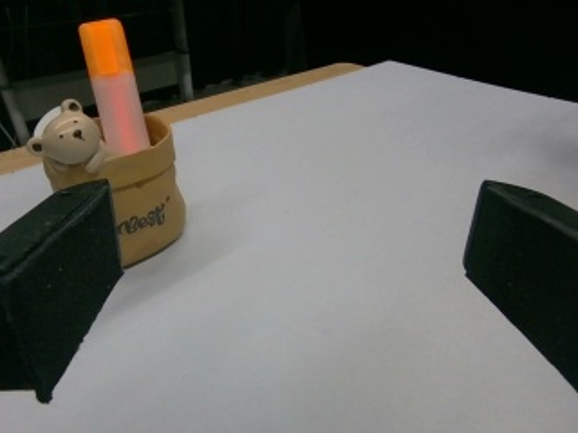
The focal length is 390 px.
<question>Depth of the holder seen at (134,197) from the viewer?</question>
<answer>About 0.23m.</answer>
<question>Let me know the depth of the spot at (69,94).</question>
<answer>Its depth is about 1.56m.</answer>
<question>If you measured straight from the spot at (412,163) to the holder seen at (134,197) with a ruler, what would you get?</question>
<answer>That's roughly 0.27m.</answer>
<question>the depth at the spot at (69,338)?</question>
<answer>About 0.07m from the camera.</answer>
